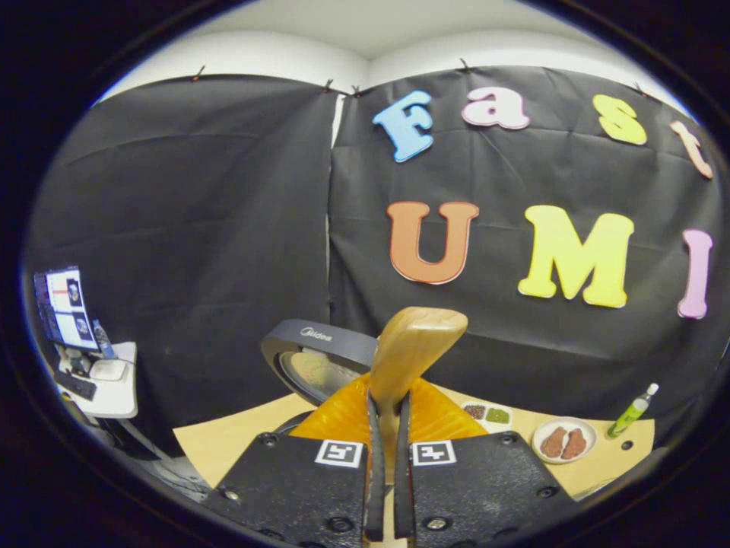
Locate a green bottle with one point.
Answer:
(631, 411)

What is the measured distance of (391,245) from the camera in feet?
2.81

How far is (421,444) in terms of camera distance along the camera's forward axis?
0.06m

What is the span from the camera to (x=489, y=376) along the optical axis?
66.2 centimetres

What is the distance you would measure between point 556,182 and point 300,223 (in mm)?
887

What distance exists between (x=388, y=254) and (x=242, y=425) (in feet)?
2.61

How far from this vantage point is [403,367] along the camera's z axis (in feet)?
0.32

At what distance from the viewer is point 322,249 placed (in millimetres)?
938

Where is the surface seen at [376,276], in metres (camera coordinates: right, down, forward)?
(0.044, 0.011, 0.911)

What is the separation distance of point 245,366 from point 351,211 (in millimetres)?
988

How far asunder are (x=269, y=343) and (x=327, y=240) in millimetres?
741

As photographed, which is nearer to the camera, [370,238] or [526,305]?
[526,305]

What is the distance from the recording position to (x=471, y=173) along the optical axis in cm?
68.2

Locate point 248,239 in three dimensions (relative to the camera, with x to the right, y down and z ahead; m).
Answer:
(-0.494, -0.166, 0.939)

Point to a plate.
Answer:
(565, 441)

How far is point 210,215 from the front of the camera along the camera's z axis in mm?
885

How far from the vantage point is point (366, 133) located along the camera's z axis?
2.877 ft

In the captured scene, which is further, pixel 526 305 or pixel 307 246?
pixel 307 246

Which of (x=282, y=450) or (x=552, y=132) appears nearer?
(x=282, y=450)
